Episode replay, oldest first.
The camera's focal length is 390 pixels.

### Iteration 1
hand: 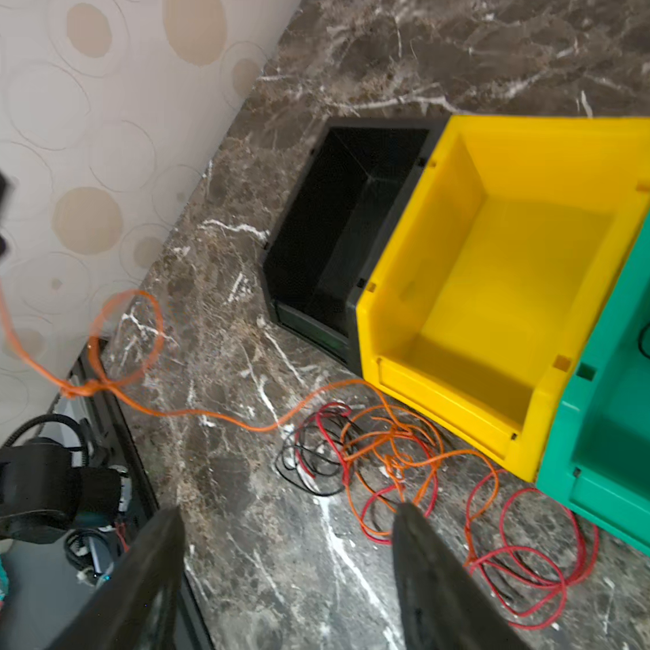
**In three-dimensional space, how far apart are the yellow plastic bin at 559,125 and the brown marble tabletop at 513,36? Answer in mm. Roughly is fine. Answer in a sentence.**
The real-world distance between the yellow plastic bin at 559,125 and the brown marble tabletop at 513,36 is approximately 190 millimetres.


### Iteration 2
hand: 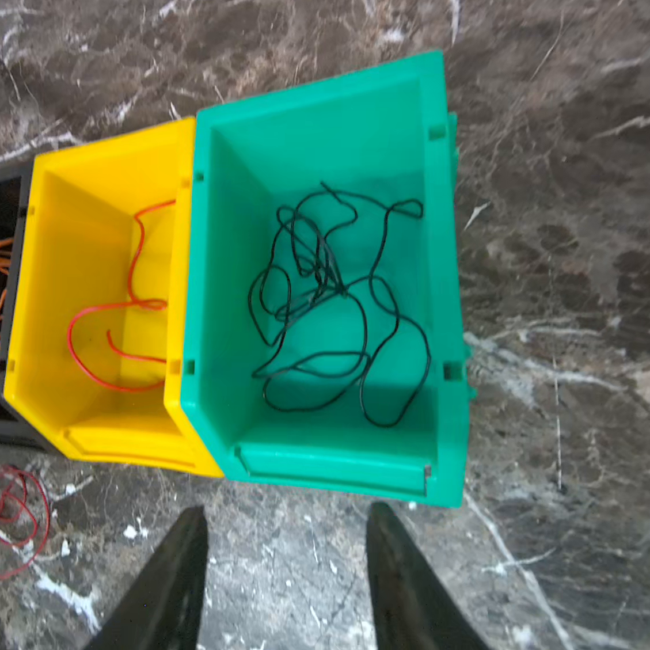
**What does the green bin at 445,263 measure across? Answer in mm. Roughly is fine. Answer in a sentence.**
The estimated width of the green bin at 445,263 is 119 millimetres.

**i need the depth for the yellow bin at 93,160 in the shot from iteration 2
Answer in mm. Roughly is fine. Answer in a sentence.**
The depth of the yellow bin at 93,160 in the shot from iteration 2 is 232 millimetres.

